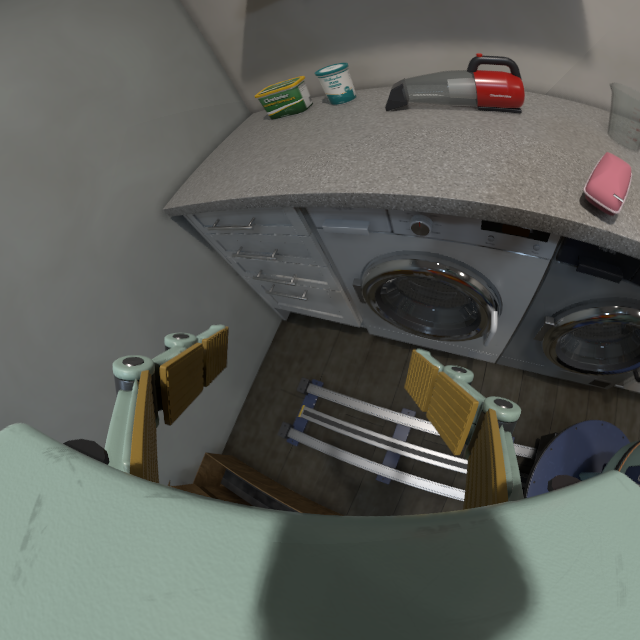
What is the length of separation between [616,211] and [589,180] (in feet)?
0.237

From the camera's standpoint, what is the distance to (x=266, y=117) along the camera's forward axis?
2.959ft

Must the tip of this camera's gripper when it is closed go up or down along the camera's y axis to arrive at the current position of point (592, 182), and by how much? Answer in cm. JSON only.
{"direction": "up", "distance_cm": 25.1}

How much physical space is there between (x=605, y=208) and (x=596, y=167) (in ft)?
0.320

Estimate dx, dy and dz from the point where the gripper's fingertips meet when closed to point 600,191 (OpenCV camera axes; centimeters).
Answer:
(44.0, -23.3, 5.9)

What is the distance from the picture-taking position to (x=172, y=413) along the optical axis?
123mm

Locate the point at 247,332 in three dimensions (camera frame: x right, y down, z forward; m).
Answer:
(-0.351, 0.061, 1.350)

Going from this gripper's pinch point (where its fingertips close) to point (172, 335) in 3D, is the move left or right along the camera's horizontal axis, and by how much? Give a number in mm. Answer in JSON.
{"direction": "left", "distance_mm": 90}

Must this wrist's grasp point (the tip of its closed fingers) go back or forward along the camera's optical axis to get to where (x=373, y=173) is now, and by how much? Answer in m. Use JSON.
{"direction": "forward", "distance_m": 0.299}

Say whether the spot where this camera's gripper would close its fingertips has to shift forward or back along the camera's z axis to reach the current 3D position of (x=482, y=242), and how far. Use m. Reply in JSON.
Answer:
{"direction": "forward", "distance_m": 0.336}

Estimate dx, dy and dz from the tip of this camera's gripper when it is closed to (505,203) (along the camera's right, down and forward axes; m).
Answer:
(0.297, -0.218, 0.165)

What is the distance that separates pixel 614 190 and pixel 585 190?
55 mm

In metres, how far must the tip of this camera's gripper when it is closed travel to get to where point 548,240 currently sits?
0.549

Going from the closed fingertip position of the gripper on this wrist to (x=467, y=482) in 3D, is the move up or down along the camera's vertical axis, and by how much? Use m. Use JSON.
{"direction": "down", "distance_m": 0.039}

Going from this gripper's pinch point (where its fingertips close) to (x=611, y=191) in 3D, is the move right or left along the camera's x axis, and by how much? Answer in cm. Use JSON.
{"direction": "right", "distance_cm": 45.7}

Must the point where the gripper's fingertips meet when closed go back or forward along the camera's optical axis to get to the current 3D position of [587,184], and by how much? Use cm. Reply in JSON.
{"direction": "forward", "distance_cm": 8.2}

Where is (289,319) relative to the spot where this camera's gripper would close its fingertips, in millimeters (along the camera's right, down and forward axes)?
(-167, -34, 1363)

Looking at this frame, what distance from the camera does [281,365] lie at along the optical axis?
1444 mm

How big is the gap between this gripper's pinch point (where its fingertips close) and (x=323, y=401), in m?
1.134

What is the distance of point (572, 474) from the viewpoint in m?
0.561
